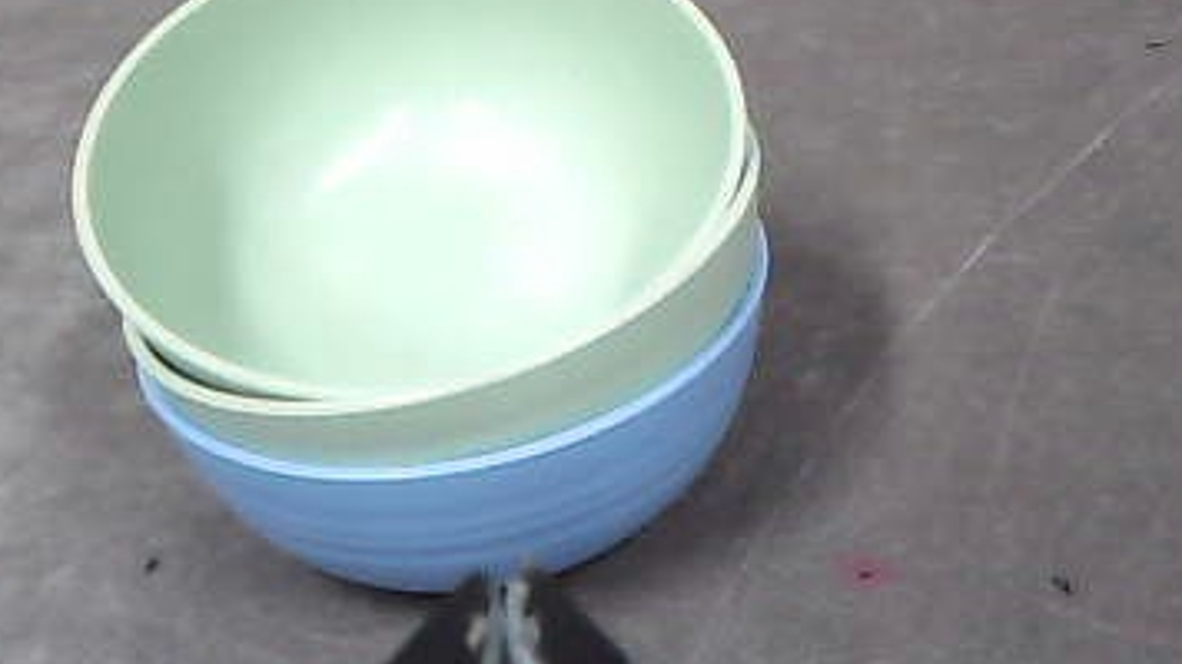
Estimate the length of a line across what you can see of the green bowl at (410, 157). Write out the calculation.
Actual span ≈ 13.0 cm
Opposite edges: (77, 233), (738, 86)
Span in pixels = √((738 − 77)² + (233 − 86)²) = 677 px
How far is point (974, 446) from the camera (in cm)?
33.1
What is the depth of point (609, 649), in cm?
11.3
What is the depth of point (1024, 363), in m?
0.351
